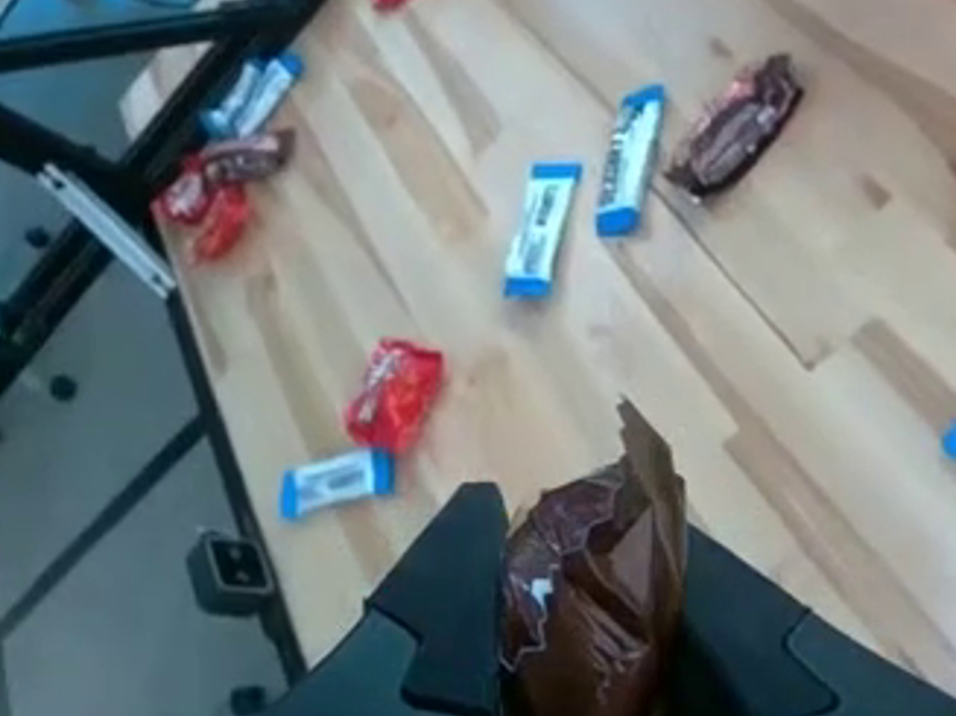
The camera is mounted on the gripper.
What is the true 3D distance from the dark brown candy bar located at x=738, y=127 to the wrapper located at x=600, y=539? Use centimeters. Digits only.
47.0
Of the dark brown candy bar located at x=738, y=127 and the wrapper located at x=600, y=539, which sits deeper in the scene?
dark brown candy bar
